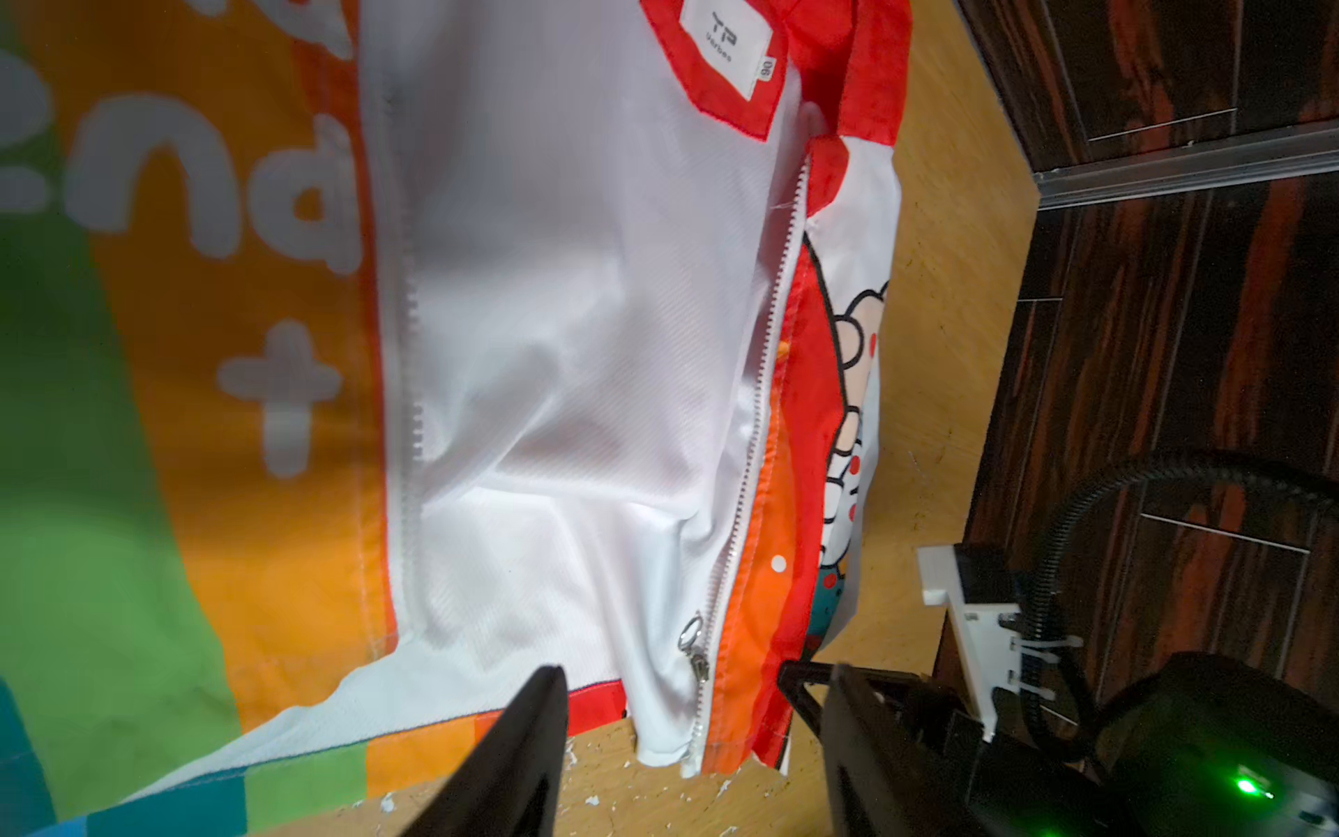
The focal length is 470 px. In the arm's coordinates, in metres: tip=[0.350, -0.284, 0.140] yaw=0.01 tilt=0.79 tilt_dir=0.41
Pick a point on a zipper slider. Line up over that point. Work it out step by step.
Zipper slider: at (695, 656)
Going straight down, the gripper lands at: (479, 530)
Offset right in the picture ≈ 0.108 m
Offset up in the picture ≈ -0.099 m
Picture right, in the arm's axes = (cos(yaw), sin(yaw)) = (cos(0.01), sin(0.01)) = (1.000, 0.010)
Picture up, in the arm's axes = (-sin(yaw), cos(yaw)) = (-0.010, 1.000)
Move = offset right · picture right + offset up · picture up = 0.108 · (1.000, 0.010) + (-0.099) · (-0.010, 1.000) = (0.109, -0.098) m
Goal = tip + move = (0.350, -0.284) + (0.109, -0.098) = (0.459, -0.382) m
Distance to move = √(0.109² + (-0.098)²) = 0.147 m
Lined up before moving (within 0.02 m)? 0.147 ≥ 0.02, so no
